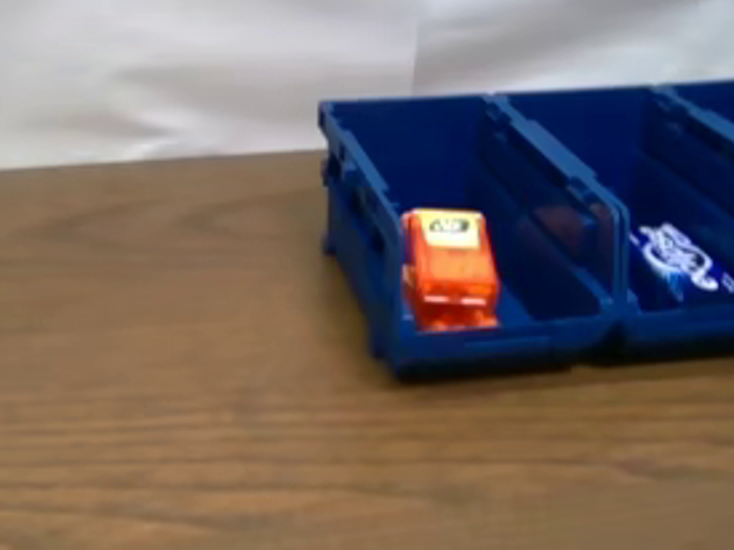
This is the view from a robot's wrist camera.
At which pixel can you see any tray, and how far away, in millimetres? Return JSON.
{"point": [657, 311], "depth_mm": 411}
